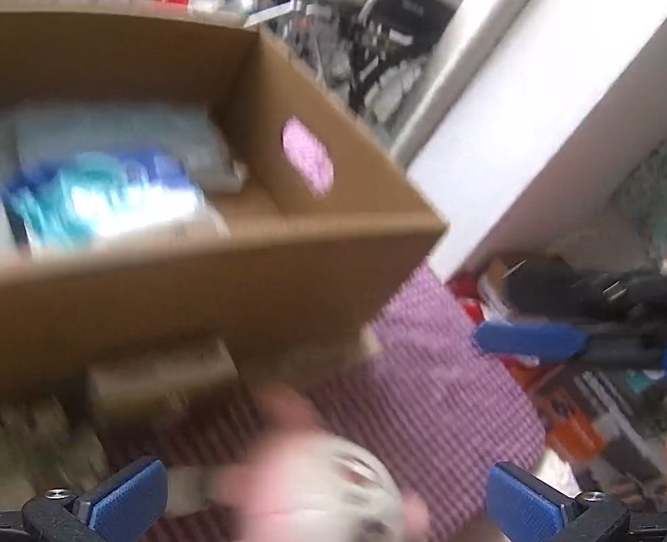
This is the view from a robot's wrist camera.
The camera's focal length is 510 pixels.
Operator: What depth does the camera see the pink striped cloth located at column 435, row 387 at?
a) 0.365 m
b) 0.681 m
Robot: a)
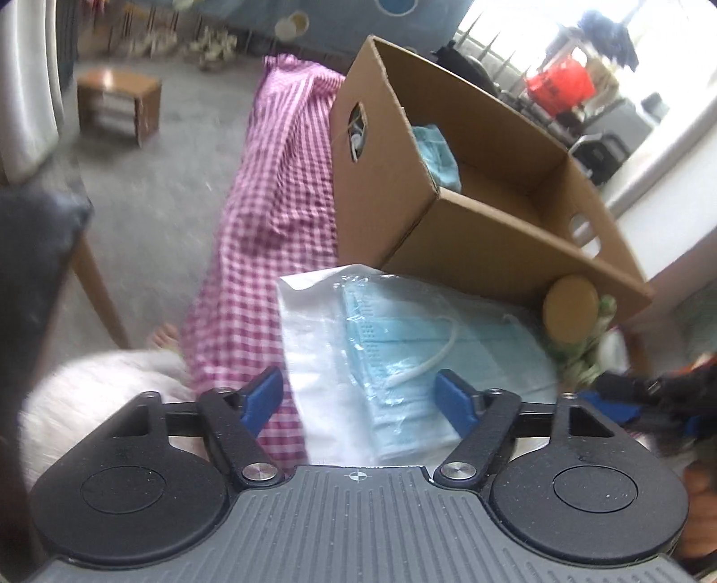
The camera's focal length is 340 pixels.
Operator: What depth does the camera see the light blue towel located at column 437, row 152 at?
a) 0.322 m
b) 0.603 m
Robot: a)
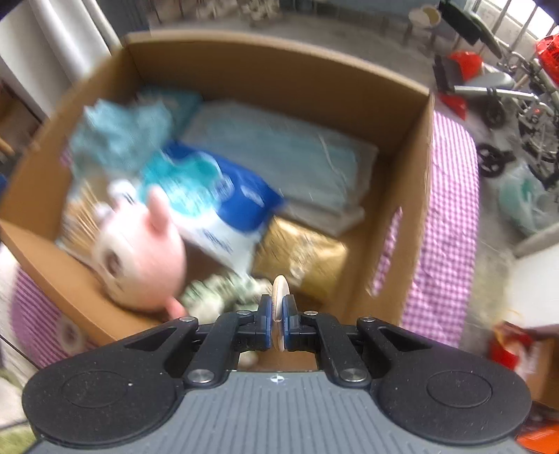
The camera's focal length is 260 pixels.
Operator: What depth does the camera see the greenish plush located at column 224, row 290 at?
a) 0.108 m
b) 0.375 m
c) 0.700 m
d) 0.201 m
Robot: d)
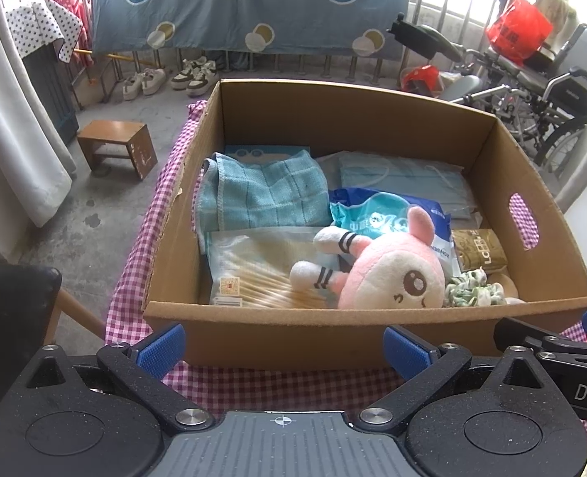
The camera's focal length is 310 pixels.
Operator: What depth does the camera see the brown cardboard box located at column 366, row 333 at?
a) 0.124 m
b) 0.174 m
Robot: b)
